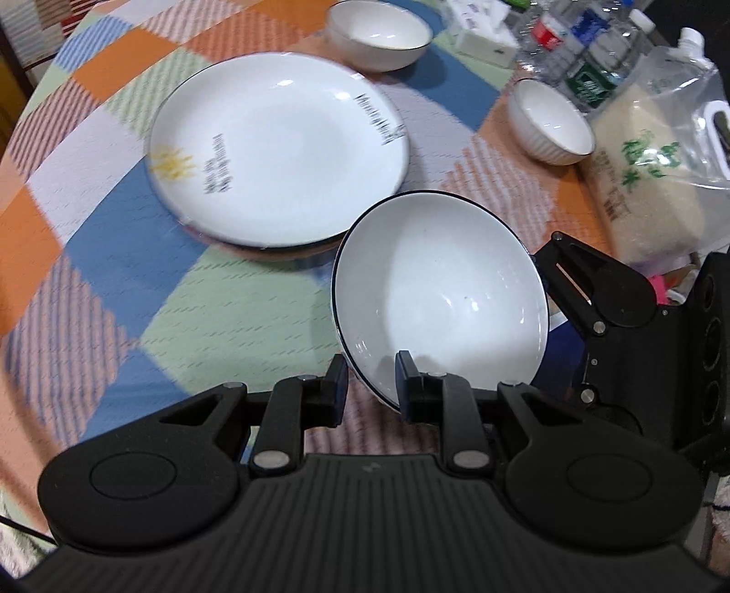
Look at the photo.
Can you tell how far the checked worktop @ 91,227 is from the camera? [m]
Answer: 0.222
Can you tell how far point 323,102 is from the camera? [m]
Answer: 0.279
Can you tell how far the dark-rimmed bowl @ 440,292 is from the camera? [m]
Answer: 0.185
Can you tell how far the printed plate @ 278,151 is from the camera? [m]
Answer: 0.258
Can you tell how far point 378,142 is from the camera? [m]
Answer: 0.273
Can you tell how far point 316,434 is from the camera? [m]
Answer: 0.219
